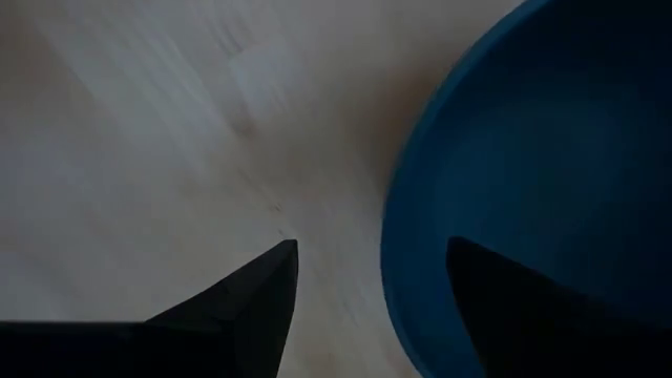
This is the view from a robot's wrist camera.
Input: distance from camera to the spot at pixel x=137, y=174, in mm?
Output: 158 mm or so.
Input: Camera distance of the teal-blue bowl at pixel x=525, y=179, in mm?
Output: Roughly 170 mm.
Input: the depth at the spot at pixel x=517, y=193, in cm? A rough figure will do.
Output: Around 17 cm.
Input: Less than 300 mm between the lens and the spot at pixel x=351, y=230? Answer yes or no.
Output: yes
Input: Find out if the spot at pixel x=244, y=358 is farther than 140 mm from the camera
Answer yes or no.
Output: no
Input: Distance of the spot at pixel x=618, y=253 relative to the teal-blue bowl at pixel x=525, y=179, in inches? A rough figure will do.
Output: Roughly 3 in.
